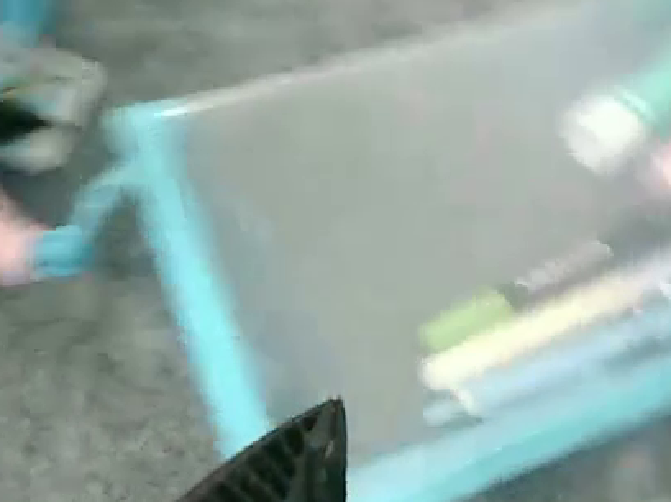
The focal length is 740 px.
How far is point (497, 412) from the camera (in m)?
0.217
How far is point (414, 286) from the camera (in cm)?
21.8
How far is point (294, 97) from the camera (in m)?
0.213
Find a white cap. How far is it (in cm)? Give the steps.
Pixel: (606, 132)
Opposite edges: (573, 157), (625, 104)
Size in pixels = √((625 − 573)² + (157 − 104)²) = 74 px
Real size ≈ 2.4 cm
Depth = focal length × real size / size in pixels = 740 × 2.4 / 74 = 24.0 cm
